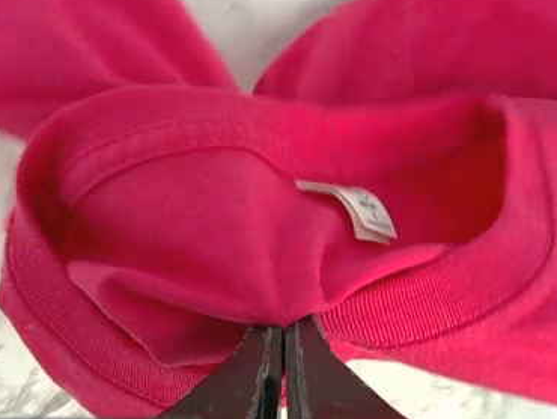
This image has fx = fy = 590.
Question: How far is it from the surface at <360, 89> over to the surface at <12, 127>?
A: 30.5 centimetres
B: 17.5 centimetres
C: 53.3 centimetres
Answer: B

Question: How far is it from the surface at <277, 353> over to the surface at <315, 415>?
A: 6.6 centimetres
B: 12.8 centimetres
C: 3.4 centimetres
Answer: C

Question: How far is it from the surface at <32, 406> over to the surface at <206, 5>?
A: 11.8 centimetres
B: 42.6 centimetres
C: 80.9 centimetres
D: 22.4 centimetres
Answer: D

Question: From where this photo was taken, how far away is the surface at <315, 415>?
A: 37.0 centimetres
B: 79.8 centimetres
C: 17.1 centimetres
D: 7.9 centimetres
Answer: D

Question: Along the viewing direction, how far away is the surface at <206, 5>?
A: 57.3 centimetres
B: 17.5 centimetres
C: 31.7 centimetres
D: 103.5 centimetres
Answer: C

